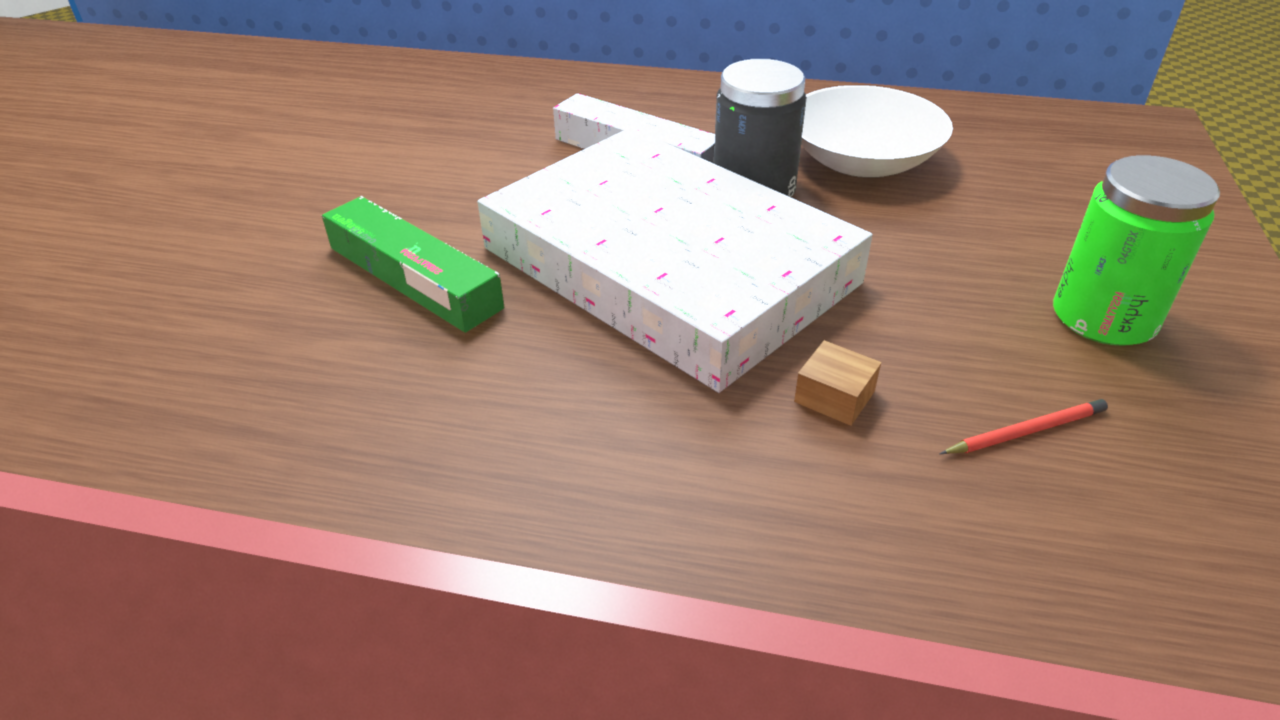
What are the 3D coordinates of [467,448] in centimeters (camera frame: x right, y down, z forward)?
(-12.2, 6.3, 62.1)

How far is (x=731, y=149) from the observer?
82.2cm

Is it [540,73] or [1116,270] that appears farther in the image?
[540,73]

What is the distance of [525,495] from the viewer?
1.929 ft

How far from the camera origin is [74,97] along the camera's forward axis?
1072 millimetres

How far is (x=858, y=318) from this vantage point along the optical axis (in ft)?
2.38

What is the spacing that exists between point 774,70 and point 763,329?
0.949ft

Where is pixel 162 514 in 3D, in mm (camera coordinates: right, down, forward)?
(-238, 77, 437)

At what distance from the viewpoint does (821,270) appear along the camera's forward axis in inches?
27.23

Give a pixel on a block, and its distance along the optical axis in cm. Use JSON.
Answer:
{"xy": [837, 382], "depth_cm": 62.5}

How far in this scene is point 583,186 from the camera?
79.4cm

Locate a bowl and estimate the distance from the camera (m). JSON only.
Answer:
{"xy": [872, 130], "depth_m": 0.960}

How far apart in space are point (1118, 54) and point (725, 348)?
880 mm

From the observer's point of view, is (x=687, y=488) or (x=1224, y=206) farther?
(x=1224, y=206)

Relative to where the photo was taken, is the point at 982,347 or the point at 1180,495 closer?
the point at 1180,495

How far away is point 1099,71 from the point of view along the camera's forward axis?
1.19 metres

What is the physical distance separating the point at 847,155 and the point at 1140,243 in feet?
0.95

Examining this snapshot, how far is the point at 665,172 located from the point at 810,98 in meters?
0.24

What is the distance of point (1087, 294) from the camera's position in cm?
67.9
